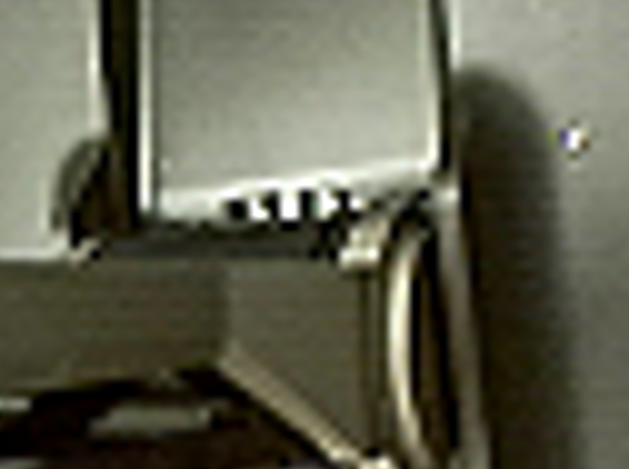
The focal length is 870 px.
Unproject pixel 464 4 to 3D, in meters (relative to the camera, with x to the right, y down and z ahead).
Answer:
(0.064, -0.102, 0.415)

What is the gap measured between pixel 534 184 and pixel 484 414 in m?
0.102

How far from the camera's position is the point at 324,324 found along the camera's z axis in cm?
32.0

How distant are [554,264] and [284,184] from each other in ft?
0.468

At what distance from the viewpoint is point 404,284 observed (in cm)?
35.6

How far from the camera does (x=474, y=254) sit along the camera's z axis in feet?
1.356

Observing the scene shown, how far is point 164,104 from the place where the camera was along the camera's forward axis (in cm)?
50.1

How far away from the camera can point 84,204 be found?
1.552ft

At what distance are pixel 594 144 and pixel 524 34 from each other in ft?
0.185

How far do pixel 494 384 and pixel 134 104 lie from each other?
0.819 feet

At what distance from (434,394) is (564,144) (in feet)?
0.398

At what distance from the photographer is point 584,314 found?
0.400 meters

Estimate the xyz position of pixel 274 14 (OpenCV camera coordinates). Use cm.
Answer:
(-2.3, -11.9, 48.2)

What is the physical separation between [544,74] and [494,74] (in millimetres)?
20

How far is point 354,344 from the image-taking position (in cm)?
33.5

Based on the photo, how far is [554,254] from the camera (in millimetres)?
403

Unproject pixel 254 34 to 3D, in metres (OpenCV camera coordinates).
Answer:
(-0.034, -0.109, 0.485)

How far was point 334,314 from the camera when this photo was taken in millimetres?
326
